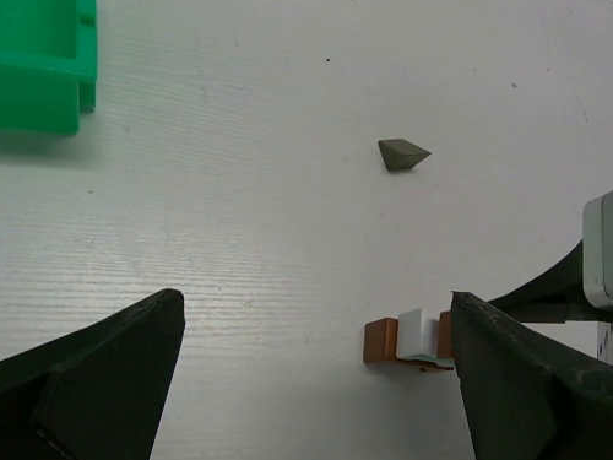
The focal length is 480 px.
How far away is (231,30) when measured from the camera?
39.7 centimetres

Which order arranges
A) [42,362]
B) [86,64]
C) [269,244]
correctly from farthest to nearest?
[269,244] → [86,64] → [42,362]

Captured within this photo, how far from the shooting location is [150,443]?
124 mm

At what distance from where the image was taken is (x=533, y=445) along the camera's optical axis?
83mm

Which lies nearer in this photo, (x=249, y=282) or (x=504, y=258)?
(x=249, y=282)

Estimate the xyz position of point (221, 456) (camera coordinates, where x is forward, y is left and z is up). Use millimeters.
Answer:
(289, 52, -138)

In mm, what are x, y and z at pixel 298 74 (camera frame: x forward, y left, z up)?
(409, 6, 130)

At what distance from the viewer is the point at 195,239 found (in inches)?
12.95

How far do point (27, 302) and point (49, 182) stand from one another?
0.07m

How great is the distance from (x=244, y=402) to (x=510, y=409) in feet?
0.78

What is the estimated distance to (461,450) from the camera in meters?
0.35

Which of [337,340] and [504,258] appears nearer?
[337,340]

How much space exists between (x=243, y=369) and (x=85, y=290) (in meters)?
0.11

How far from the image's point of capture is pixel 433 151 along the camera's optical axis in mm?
441

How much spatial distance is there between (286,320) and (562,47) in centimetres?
50.7

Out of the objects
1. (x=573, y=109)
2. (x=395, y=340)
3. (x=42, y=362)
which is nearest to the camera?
(x=42, y=362)

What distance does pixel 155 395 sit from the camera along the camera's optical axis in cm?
12.7

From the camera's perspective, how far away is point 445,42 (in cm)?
49.9

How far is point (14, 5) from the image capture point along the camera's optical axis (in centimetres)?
33.5

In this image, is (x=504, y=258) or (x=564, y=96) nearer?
(x=504, y=258)

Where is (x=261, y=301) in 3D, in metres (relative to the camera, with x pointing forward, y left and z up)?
(0.332, 0.030, -0.049)

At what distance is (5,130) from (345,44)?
0.918ft

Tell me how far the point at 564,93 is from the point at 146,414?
592 mm
